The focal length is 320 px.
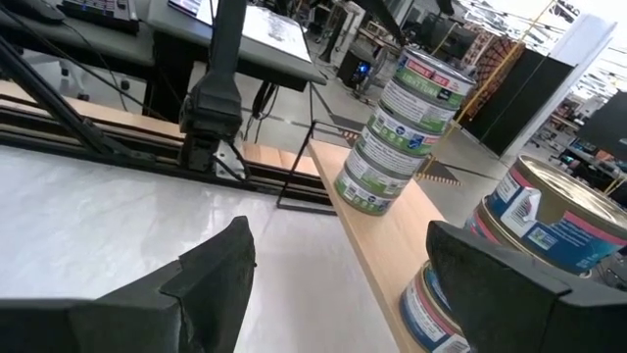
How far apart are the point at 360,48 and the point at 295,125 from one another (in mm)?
2166

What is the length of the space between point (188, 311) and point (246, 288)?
3.4cm

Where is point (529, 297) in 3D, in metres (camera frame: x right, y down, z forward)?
(0.043, 0.024, 0.064)

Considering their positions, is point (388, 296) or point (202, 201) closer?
point (388, 296)

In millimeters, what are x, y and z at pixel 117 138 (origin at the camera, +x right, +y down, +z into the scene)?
(-332, -65, 518)

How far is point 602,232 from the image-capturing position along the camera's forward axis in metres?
0.191

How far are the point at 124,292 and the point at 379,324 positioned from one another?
0.472 metres

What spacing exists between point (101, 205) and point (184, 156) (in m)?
0.146

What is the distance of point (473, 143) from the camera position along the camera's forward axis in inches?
195.49

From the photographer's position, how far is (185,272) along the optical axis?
0.219 ft

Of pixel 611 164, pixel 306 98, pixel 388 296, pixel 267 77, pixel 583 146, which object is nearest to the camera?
pixel 388 296

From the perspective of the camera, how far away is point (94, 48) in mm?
652

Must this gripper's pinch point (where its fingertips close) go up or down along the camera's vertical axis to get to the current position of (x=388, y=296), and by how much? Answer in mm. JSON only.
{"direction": "down", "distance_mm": 96}

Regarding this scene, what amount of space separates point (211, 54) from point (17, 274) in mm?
356

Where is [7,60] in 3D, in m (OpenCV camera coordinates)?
(-0.366, -0.139, 0.370)

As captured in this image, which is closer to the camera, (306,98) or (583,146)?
(583,146)

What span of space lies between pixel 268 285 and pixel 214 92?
0.296m

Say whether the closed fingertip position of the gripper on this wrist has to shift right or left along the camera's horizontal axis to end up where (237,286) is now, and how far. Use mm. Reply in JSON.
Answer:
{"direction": "left", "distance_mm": 32}

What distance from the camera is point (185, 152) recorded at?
1.726 feet

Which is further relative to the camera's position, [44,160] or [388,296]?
[44,160]

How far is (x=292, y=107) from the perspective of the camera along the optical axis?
322.5 centimetres

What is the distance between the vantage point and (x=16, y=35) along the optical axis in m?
0.606

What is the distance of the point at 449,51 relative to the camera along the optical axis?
387.8 cm

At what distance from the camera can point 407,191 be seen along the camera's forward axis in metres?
0.509

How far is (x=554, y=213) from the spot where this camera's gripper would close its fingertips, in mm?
166

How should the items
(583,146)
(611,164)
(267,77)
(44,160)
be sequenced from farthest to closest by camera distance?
(583,146)
(611,164)
(267,77)
(44,160)

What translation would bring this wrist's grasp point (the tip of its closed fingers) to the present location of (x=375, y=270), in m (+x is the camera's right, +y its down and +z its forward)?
(0.050, 0.077, 0.217)
